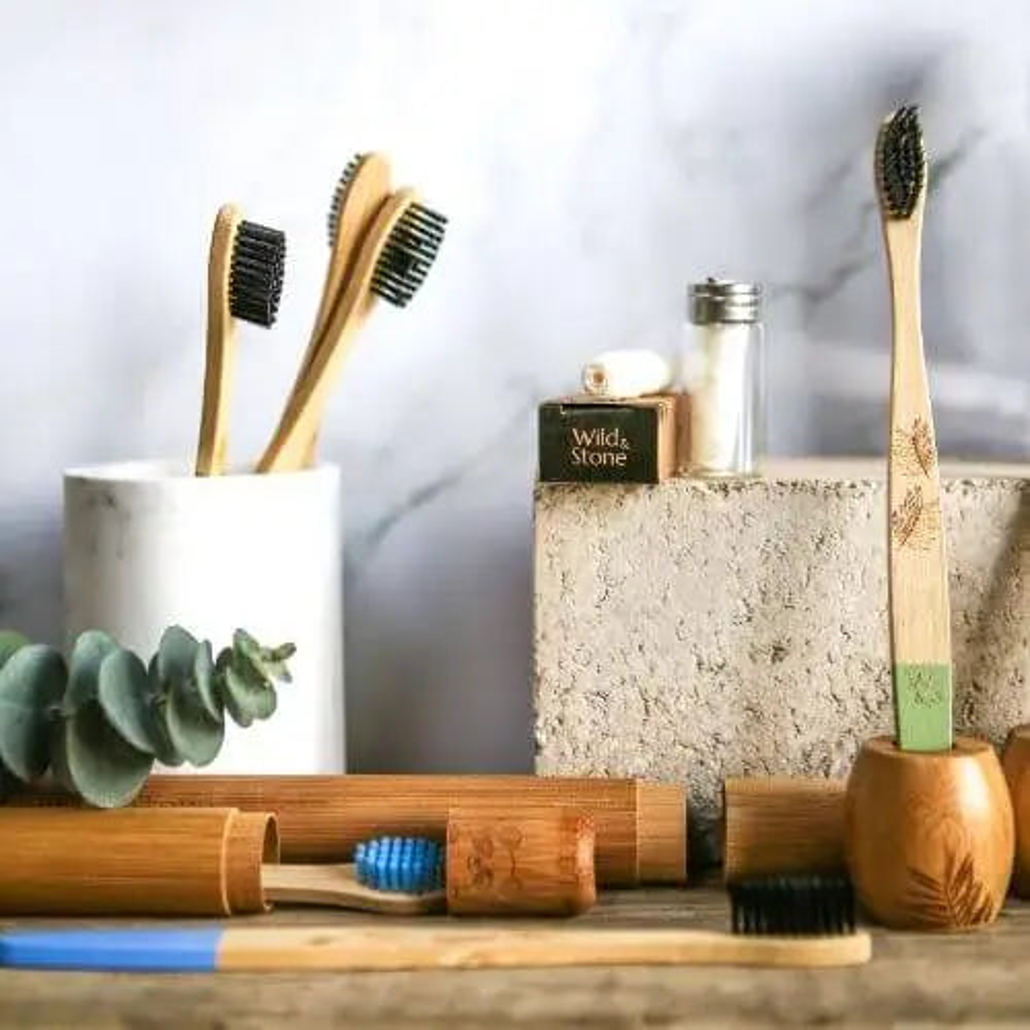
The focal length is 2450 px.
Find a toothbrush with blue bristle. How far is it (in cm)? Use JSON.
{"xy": [367, 878], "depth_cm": 64.2}
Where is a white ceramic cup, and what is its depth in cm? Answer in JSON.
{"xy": [217, 586], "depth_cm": 68.2}
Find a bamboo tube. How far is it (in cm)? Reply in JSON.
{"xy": [427, 806], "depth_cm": 66.5}
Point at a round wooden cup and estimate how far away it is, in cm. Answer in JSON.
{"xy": [930, 835], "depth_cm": 61.0}
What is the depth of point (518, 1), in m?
0.746
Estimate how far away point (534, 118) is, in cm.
75.0
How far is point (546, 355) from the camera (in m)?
0.758
